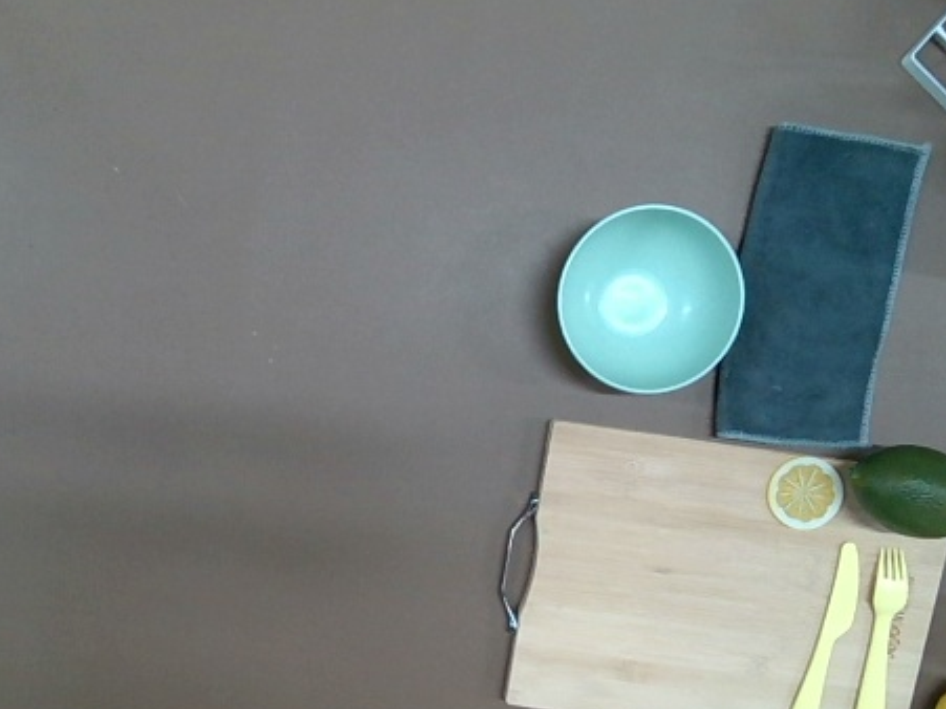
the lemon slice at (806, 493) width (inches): 2.3
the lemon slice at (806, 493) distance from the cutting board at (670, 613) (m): 0.141
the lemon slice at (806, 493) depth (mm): 630
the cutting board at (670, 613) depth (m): 0.647
